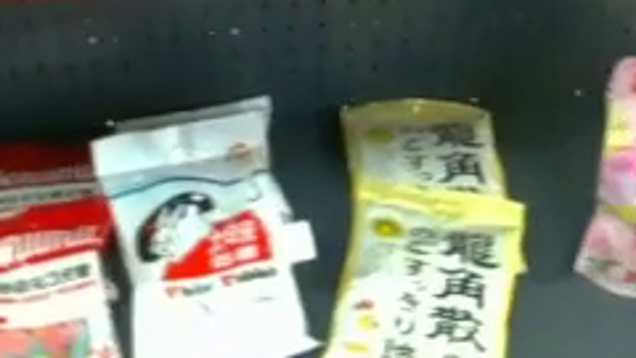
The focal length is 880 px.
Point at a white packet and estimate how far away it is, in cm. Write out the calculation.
Location: (215, 242)
Endpoints: (128, 268), (309, 236)
Span in pixels = sqrt((309 - 128)**2 + (268 - 236)**2) = 184 px
Actual span ~ 14.2 cm
Distance from the camera = focal length * actual span / span in pixels = 880 * 14.2 / 184 = 67.9 cm
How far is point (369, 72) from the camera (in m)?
0.781
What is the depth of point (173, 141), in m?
0.713
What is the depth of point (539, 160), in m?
0.767
